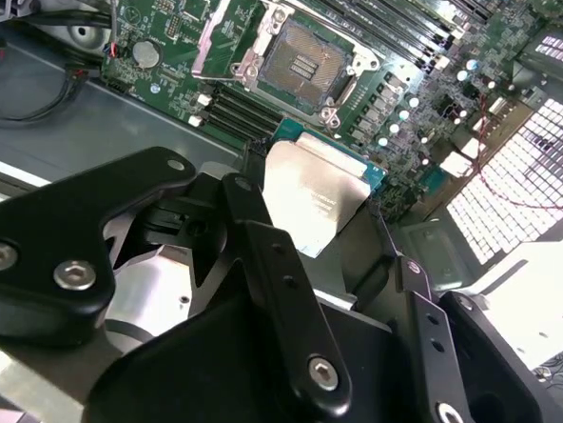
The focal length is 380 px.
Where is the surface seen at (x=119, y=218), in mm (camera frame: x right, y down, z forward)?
(-35, 2, 81)

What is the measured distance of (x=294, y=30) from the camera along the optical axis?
28.0cm

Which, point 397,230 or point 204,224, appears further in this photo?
point 397,230

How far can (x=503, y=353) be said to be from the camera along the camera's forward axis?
0.095 metres

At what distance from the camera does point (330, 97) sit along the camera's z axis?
0.310 m

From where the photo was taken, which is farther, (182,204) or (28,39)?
(28,39)

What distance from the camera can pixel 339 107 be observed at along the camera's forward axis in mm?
311

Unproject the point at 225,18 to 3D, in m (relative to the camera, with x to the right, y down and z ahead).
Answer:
(-0.042, -0.144, 0.279)

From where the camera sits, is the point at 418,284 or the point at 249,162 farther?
the point at 249,162

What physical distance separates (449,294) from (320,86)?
228mm

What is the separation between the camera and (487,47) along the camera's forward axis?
28.8cm

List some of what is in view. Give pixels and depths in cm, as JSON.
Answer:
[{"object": "green board", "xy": [167, 25], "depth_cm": 28.2}]

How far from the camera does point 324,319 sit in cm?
7.3

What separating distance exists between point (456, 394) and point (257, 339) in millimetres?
40

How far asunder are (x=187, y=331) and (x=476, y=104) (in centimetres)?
32.1

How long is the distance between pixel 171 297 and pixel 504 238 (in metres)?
0.328

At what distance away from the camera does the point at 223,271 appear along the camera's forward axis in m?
0.094

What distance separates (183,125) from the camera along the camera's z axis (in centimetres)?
32.5
